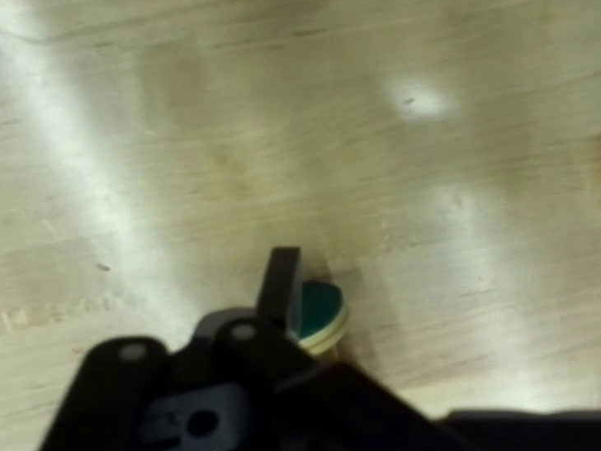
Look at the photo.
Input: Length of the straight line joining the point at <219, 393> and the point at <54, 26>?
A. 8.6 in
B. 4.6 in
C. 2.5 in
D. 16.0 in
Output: B
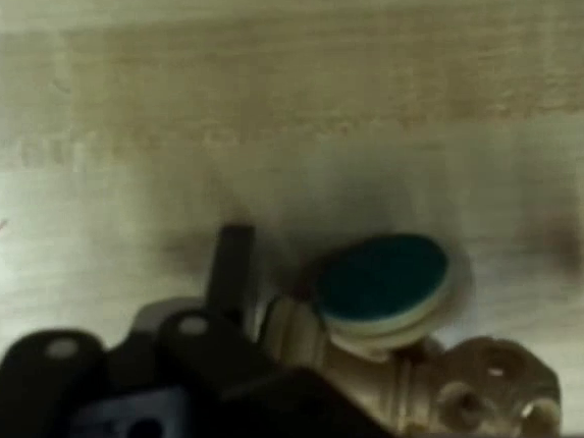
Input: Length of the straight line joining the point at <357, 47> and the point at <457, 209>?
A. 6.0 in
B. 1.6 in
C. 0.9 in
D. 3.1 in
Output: B
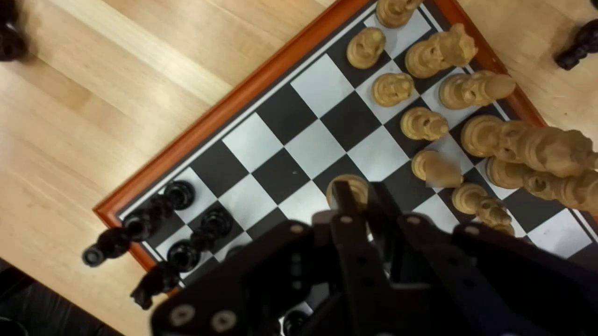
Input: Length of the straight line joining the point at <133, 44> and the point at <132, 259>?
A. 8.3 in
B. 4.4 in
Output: A
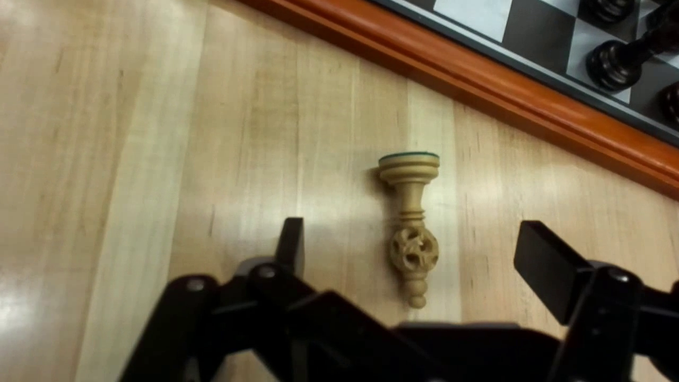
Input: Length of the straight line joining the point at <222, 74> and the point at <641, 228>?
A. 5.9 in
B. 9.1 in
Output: B
